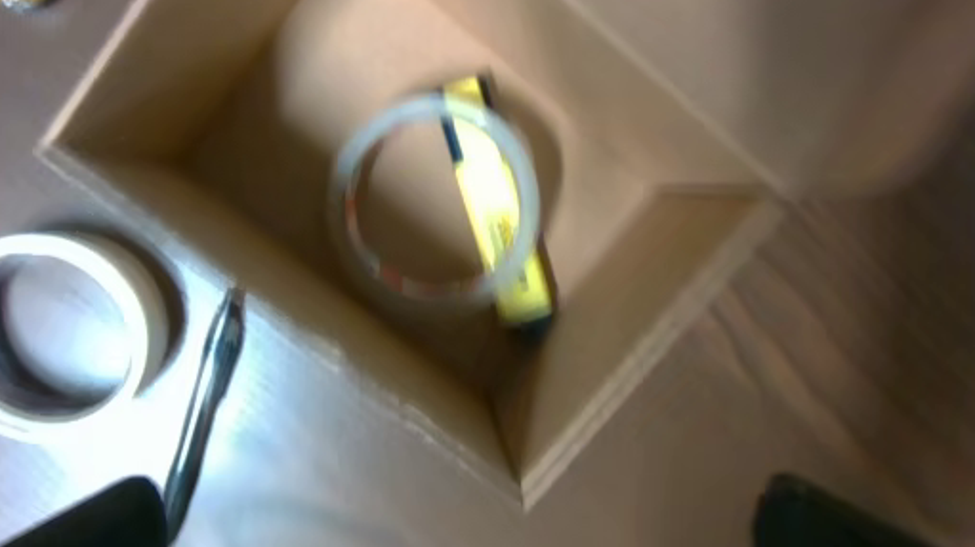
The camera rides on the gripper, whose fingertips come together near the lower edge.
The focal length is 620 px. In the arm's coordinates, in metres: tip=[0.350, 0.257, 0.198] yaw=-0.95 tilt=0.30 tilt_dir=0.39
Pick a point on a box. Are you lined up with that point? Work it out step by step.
Box: pixel (266, 48)
Where the gripper would land: (427, 316)
Gap right in the image ≈ -0.070 m
Gap up in the image ≈ 0.118 m
Image right, in the arm's axes = (cos(yaw), sin(yaw)) = (cos(-0.95), sin(-0.95)) = (0.582, -0.813)
Image up, in the arm's axes = (-sin(yaw), cos(yaw)) = (0.813, 0.582)
Move = gap right × image right + gap up × image up = -0.070 × (0.582, -0.813) + 0.118 × (0.813, 0.582) = (0.055, 0.126) m
New position = tip + move = (0.350, 0.257) + (0.055, 0.126) = (0.405, 0.383) m
Distance to move = √(0.055² + 0.126²) = 0.137 m
Lined up (within 0.02 m)? 0.137 ≥ 0.02, so no
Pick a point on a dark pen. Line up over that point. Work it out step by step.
Dark pen: pixel (224, 338)
Where the gripper would land: (427, 316)
Gap right in the image ≈ -0.097 m
Gap up in the image ≈ -0.014 m
Image right, in the arm's axes = (cos(yaw), sin(yaw)) = (cos(-0.95), sin(-0.95)) = (0.582, -0.813)
Image up, in the arm's axes = (-sin(yaw), cos(yaw)) = (0.813, 0.582)
Move = gap right × image right + gap up × image up = -0.097 × (0.582, -0.813) + (-0.014) × (0.813, 0.582) = (-0.068, 0.071) m
New position = tip + move = (0.350, 0.257) + (-0.068, 0.071) = (0.282, 0.328) m
Distance to move = √((-0.068)² + 0.071²) = 0.098 m
Lined up to begin with (within 0.02 m)? 0.098 ≥ 0.02, so no
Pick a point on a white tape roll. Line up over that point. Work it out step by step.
White tape roll: pixel (29, 412)
Where the gripper would land: (427, 316)
Gap right in the image ≈ -0.184 m
Gap up in the image ≈ -0.046 m
Image right, in the arm's axes = (cos(yaw), sin(yaw)) = (cos(-0.95), sin(-0.95)) = (0.582, -0.813)
Image up, in the arm's axes = (-sin(yaw), cos(yaw)) = (0.813, 0.582)
Move = gap right × image right + gap up × image up = -0.184 × (0.582, -0.813) + (-0.046) × (0.813, 0.582) = (-0.144, 0.123) m
New position = tip + move = (0.350, 0.257) + (-0.144, 0.123) = (0.206, 0.380) m
Distance to move = √((-0.144)² + 0.123²) = 0.189 m
Lined up to begin with (within 0.02 m)? 0.189 ≥ 0.02, so no
